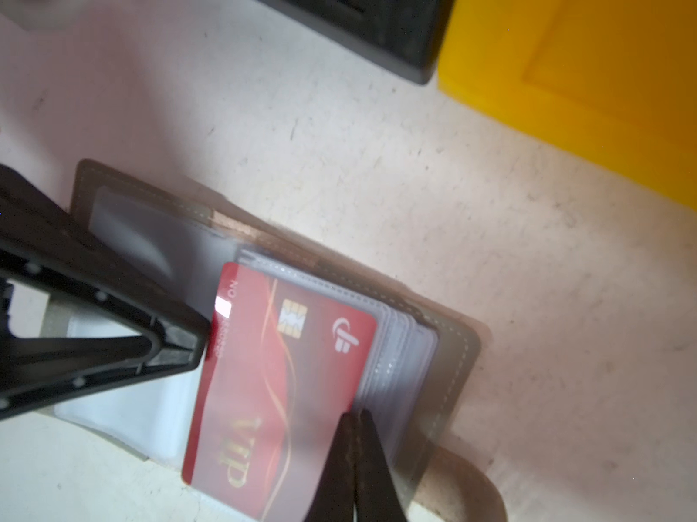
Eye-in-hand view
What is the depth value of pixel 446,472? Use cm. roughly 9.9 cm
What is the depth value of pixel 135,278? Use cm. roughly 9.9 cm
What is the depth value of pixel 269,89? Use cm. roughly 10.2 cm
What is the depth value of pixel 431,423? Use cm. roughly 9.8 cm
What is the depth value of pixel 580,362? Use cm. roughly 8.5 cm
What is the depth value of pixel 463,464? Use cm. roughly 9.8 cm
